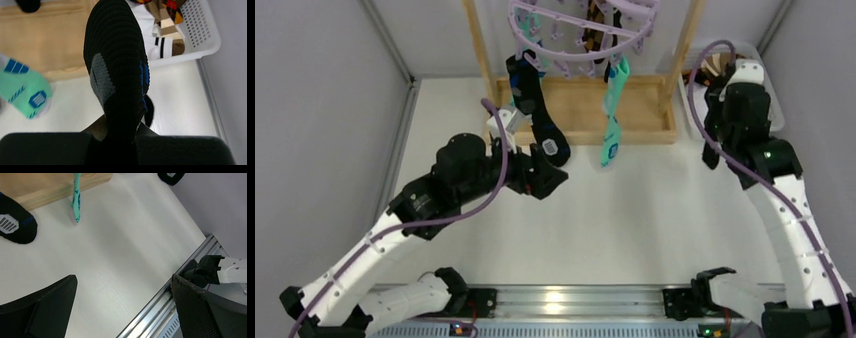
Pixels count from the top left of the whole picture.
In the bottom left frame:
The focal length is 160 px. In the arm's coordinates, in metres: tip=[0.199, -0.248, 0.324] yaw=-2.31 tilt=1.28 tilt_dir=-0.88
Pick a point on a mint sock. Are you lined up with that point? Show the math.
Mint sock: at (77, 195)
Spot straight below the gripper: (72, 306)
Error right in the image ≈ -0.034 m (measured in the arm's xy plane; from this camera angle, the point appears right of the landing spot)
Error up in the image ≈ 0.254 m
Image right, in the arm's axes = (cos(yaw), sin(yaw)) = (cos(-2.31), sin(-2.31)) = (-0.674, -0.739)
Image up, in the arm's axes = (-sin(yaw), cos(yaw)) = (0.739, -0.674)
Move = error right × image right + error up × image up = -0.034 × (-0.674, -0.739) + 0.254 × (0.739, -0.674) = (0.211, -0.146) m
Target = tip + move = (0.199, -0.248) + (0.211, -0.146) = (0.410, -0.394) m
Distance to move = √(0.211² + (-0.146)²) = 0.257 m
Lined up (within 0.02 m)? 0.257 ≥ 0.02, so no
